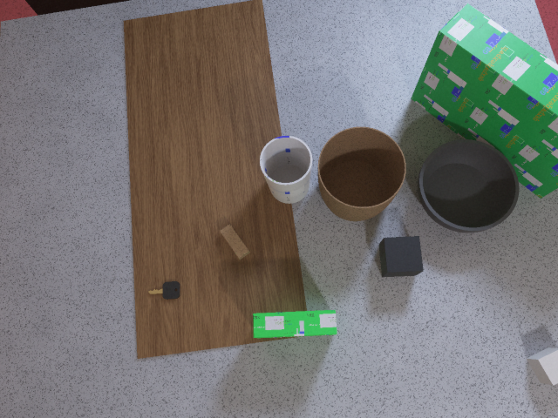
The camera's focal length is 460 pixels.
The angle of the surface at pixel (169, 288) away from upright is 90°.
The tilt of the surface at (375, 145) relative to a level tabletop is 87°.
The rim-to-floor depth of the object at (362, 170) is 97 mm.
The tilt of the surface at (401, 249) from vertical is 90°.
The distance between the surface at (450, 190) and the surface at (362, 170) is 131 mm.
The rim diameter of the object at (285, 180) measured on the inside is 64 mm.
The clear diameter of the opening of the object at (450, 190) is 124 mm.
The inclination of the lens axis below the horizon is 74°.
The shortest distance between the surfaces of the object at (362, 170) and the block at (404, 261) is 34 mm.
